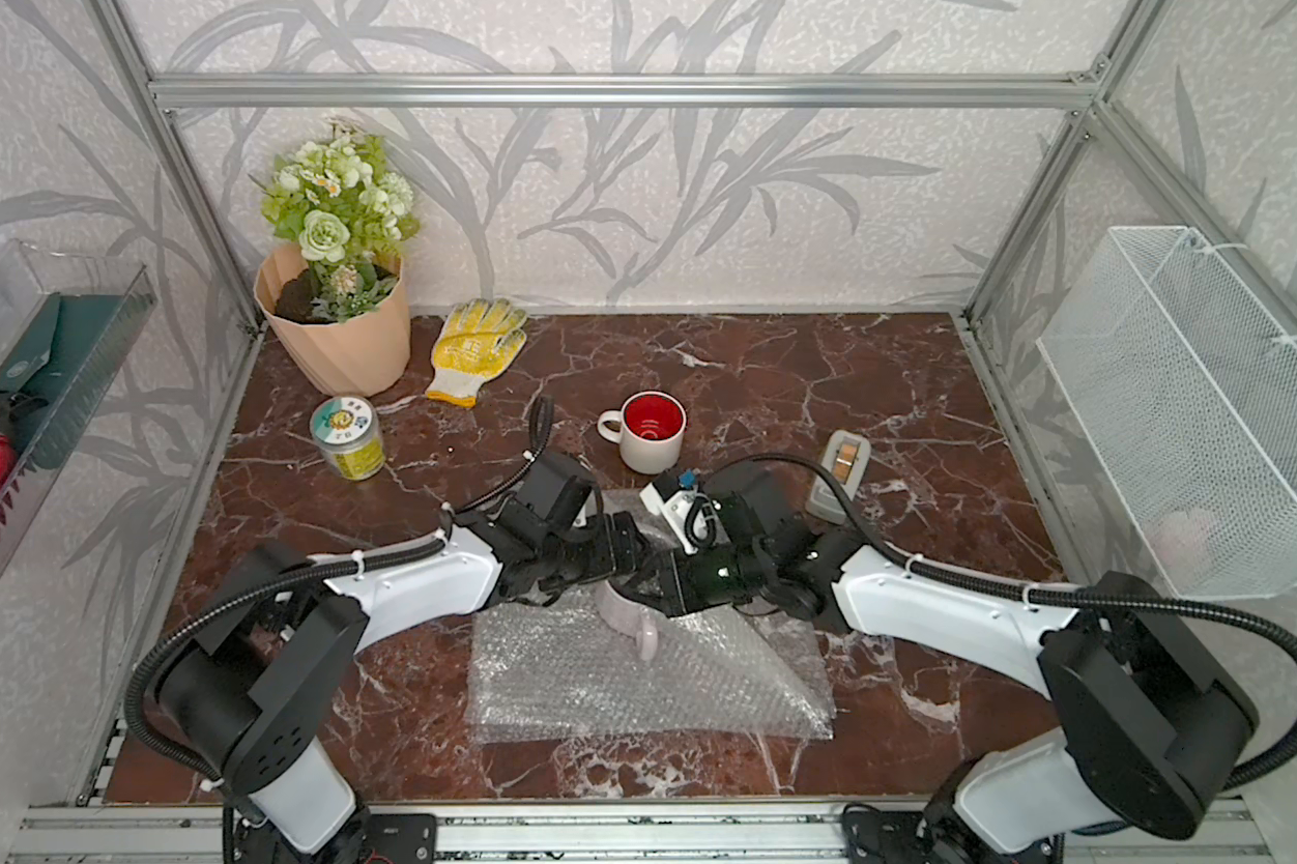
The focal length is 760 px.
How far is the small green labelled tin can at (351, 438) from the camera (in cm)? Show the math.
True size ≈ 12.1 cm
Edge pixels: (331, 397), (371, 479)
Apparent size = √((371 − 331)² + (479 − 397)²) = 91 px
Depth = focal length × true size ÷ apparent size = 760 × 12.1 ÷ 91 = 101.1 cm
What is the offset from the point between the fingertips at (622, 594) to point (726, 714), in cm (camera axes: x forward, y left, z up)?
-0.8, -11.3, -12.8
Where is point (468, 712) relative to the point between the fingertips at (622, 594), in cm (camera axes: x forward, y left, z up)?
-0.1, 16.8, -12.9
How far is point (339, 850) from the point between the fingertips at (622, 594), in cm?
35.4
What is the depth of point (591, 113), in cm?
100.8
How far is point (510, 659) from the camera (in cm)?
86.4
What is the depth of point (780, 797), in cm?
79.3
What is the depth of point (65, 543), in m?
0.844
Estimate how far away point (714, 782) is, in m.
0.798
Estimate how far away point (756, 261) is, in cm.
120.9
